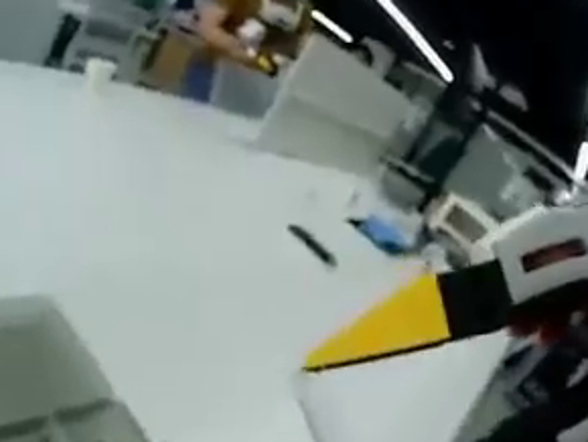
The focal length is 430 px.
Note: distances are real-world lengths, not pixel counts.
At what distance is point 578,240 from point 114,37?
3033 millimetres

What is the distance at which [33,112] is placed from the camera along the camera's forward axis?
668 mm

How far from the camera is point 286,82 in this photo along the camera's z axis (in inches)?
44.48

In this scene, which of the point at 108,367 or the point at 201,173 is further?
the point at 201,173

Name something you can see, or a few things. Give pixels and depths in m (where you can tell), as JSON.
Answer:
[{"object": "white table", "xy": [31, 181], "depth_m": 0.484}, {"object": "divider", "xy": [347, 414]}, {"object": "person", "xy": [264, 1]}]

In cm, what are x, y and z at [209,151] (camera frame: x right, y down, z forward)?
(-19.2, -16.5, 97.8)

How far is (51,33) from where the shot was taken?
1.161 meters

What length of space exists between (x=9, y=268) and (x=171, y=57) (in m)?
4.112

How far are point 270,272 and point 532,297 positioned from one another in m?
0.508

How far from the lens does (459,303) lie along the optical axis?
0.123 m

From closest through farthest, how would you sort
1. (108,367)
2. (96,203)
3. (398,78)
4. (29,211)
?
1. (108,367)
2. (29,211)
3. (96,203)
4. (398,78)

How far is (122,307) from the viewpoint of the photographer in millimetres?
390

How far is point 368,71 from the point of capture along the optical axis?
136.2 centimetres

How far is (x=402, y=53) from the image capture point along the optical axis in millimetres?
5278

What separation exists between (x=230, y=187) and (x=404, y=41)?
513.8 centimetres

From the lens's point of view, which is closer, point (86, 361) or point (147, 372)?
point (86, 361)

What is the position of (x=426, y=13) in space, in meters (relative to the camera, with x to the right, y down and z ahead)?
(1.617, -2.641, 4.759)

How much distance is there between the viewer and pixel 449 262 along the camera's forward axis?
1.136m
